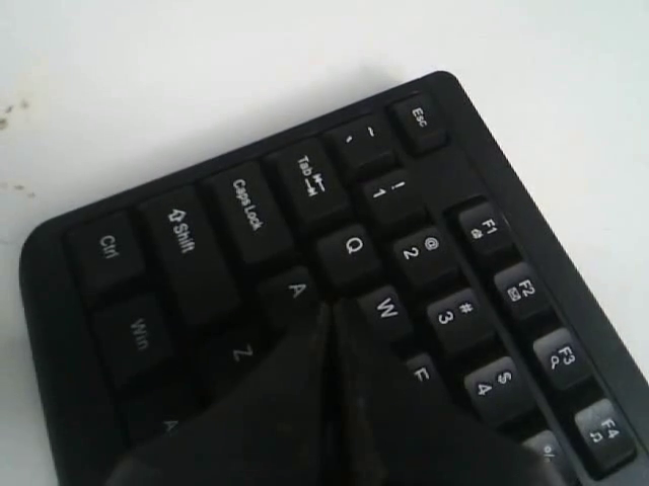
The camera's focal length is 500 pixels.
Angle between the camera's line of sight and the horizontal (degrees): 73°
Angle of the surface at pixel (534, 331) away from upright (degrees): 87°
